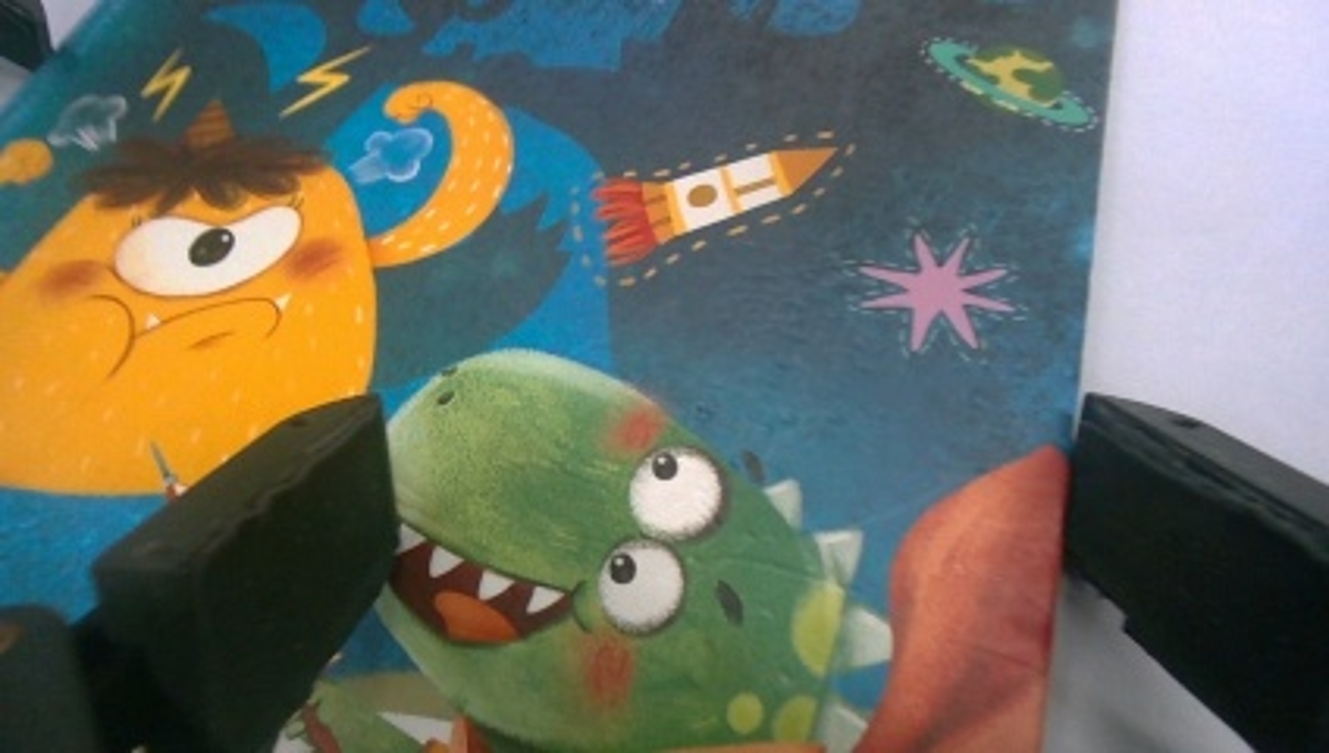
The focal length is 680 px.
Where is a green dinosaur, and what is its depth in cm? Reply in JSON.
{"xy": [615, 607], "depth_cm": 8.2}
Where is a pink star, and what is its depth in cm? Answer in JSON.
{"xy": [938, 287], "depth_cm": 9.6}
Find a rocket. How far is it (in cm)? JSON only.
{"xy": [647, 211], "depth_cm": 10.5}
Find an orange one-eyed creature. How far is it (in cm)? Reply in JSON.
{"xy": [186, 299], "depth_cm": 10.6}
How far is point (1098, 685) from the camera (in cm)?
8.8
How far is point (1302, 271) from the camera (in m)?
0.111
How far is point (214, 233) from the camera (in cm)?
11.2
